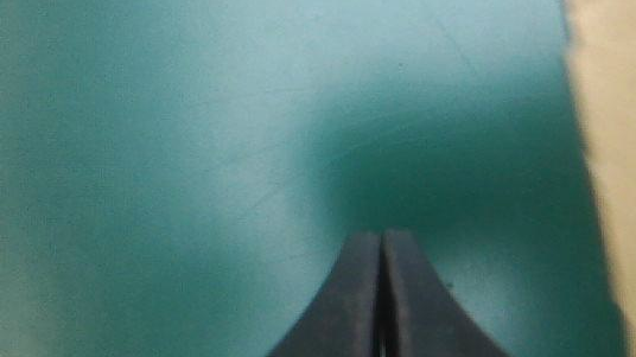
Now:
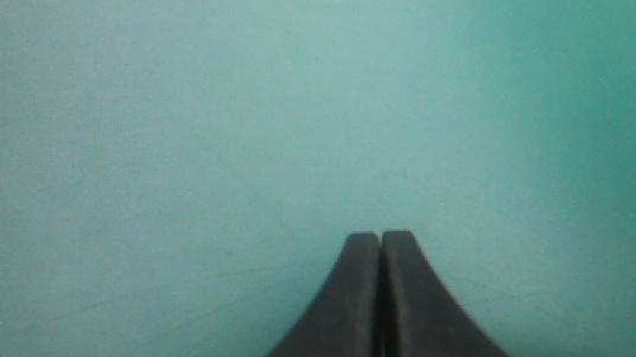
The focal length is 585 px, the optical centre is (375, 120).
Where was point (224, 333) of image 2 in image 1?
[382, 141]
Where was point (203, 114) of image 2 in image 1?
out of view
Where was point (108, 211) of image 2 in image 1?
[283, 12]
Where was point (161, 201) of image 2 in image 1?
[332, 9]
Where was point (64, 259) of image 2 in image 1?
[243, 49]
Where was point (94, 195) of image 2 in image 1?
out of view
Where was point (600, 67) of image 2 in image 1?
out of view
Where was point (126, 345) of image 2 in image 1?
[292, 134]
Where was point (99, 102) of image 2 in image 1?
out of view
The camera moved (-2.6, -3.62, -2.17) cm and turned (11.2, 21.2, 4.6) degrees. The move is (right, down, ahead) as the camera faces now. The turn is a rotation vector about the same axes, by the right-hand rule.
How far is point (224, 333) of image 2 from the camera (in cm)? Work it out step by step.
Same point in image 1: (382, 141)
Lens distortion: small
Without the rotation = (382, 141) rotated by (-11.2, -21.2, -4.6) degrees = (159, 273)
Parallax in x = 159 - 224 = -65 px
Pixels from centre = 159 - 375 = -216 px
Depth = (focal length * move right - pixels from centre * move ahead) / parallax = (585 * (-2.6) - (-216) * (-2.17)) / (-65) = (-1521 - 468.72) / (-65) = -1989.72 / (-65) = 30.6 cm
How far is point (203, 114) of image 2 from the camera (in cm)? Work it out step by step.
Same point in image 1: out of view, so can't triangulate
Estimated depth ~ 34.6 cm
